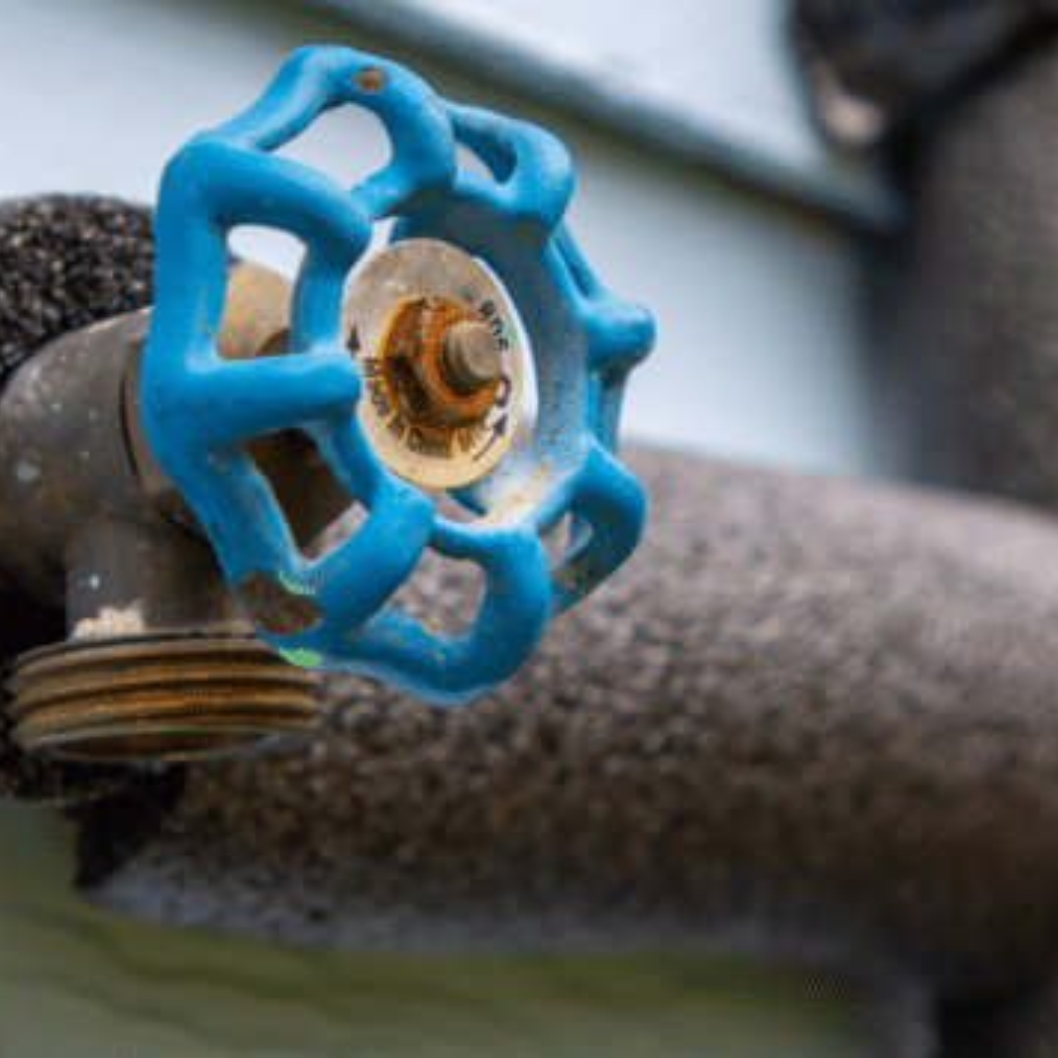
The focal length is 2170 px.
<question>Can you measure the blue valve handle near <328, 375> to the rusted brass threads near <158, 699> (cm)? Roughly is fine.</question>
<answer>4cm</answer>
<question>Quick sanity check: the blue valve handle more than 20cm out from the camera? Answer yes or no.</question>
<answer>No</answer>
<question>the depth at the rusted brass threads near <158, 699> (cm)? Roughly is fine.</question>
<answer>19cm</answer>
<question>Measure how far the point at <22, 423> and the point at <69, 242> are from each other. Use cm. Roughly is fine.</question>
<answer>2cm</answer>
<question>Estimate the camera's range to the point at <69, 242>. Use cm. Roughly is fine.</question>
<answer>22cm</answer>
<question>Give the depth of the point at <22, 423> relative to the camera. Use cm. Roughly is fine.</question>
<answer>21cm</answer>
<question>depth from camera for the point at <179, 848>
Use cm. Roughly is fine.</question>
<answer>24cm</answer>
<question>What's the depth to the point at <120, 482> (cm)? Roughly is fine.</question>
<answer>20cm</answer>
